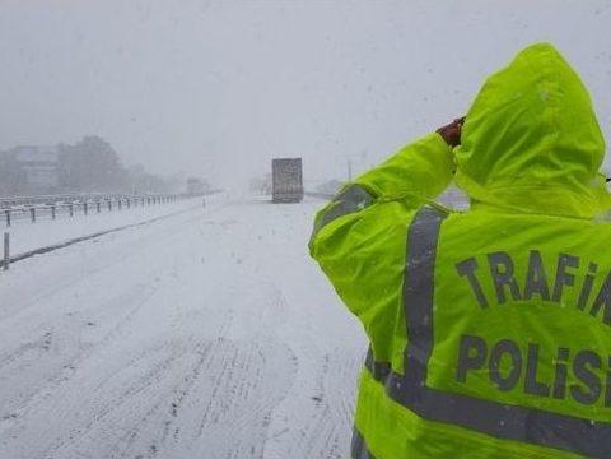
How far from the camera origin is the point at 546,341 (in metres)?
1.73

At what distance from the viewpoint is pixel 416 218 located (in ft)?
6.22

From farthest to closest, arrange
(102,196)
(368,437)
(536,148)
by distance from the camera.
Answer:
(102,196) → (368,437) → (536,148)

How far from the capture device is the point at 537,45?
1.90 metres

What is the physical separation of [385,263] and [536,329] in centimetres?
48

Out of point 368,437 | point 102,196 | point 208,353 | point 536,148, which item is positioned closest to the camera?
point 536,148

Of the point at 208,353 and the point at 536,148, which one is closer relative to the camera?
the point at 536,148

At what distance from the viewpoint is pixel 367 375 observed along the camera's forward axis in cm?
221

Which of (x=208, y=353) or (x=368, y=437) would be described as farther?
(x=208, y=353)

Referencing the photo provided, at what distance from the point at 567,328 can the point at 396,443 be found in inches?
25.5

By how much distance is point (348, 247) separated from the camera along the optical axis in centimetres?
200

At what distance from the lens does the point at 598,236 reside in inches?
68.4

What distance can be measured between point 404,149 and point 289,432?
3.19 metres

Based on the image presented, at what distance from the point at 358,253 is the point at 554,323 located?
0.62m

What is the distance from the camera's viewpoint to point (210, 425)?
4872 mm

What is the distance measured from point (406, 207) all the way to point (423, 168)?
0.23 m

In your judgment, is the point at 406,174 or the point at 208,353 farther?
the point at 208,353

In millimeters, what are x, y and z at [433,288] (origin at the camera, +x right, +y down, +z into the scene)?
(390, 181, 1806)

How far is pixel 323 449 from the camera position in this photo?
4477 mm

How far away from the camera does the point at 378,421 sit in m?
2.03

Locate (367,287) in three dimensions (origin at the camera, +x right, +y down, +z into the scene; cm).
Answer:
(20, 19, 196)

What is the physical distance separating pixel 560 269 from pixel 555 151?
0.34 m

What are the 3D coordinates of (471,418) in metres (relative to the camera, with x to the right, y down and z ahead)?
(0.50, 0.57, 1.80)
